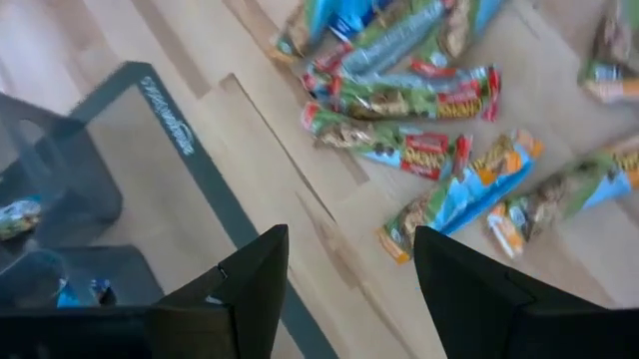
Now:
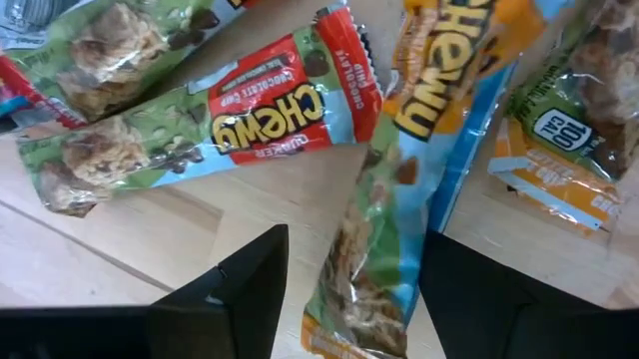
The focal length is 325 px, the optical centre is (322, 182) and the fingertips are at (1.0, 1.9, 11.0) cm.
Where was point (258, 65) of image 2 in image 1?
[431, 138]
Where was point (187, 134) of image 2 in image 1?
[393, 144]
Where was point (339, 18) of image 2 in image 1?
[466, 141]
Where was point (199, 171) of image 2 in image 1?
[385, 159]
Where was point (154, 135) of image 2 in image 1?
[382, 137]
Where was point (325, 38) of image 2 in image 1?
[458, 145]
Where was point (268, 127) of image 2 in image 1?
[421, 159]
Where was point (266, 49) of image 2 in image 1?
[436, 134]
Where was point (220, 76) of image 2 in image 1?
[413, 132]
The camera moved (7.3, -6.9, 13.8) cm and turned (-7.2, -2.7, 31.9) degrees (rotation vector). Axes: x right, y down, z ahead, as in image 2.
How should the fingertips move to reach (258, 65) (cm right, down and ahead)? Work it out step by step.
Same point in image 1: (431, 138)
Lens distortion: small
With the camera's turn undone = (431, 138) rotated by (7.2, 2.7, -31.9) degrees = (398, 38)
Parallax in x = 398 − 258 = 140 px
Pixels from centre = 398 − 322 = 76 px
Depth = (focal length × move right − pixels from centre × move ahead) ÷ parallax = (325 × 7.3 − 76 × 13.8) ÷ 140 = (2372.5 − 1048.8) ÷ 140 = 1323.7 ÷ 140 = 9.5 cm
Right of the camera = (x − centre x) × depth ÷ focal length = (258 − 322) × 9.5 ÷ 325 = -1.9 cm
Down from the camera = (y − centre y) × depth ÷ focal length = (65 − 182) × 9.5 ÷ 325 = -3.4 cm
Offset = (right, down, depth) − fingertips = (-1.9, -3.4, 9.5) − (1.0, 1.9, 11.0) = (-2.9, -5.3, -1.5) cm
Between the fingers? no
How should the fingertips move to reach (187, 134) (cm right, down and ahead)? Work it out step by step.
Same point in image 1: (393, 144)
Lens distortion: small
With the camera's turn undone = (393, 144) rotated by (7.2, 2.7, -31.9) degrees = (367, 66)
Parallax in x = 367 − 187 = 180 px
Pixels from centre = 367 − 322 = 45 px
Depth = (focal length × move right − pixels from centre × move ahead) ÷ parallax = (325 × 7.3 − 45 × 13.8) ÷ 180 = (2372.5 − 621) ÷ 180 = 1751.5 ÷ 180 = 9.7 cm
Right of the camera = (x − centre x) × depth ÷ focal length = (187 − 322) × 9.7 ÷ 325 = -4.0 cm
Down from the camera = (y − centre y) × depth ÷ focal length = (134 − 182) × 9.7 ÷ 325 = -1.4 cm
Offset = (right, down, depth) − fingertips = (-4.0, -1.4, 9.7) − (1.0, 1.9, 11.0) = (-5.0, -3.3, -1.3) cm
Between the fingers? no
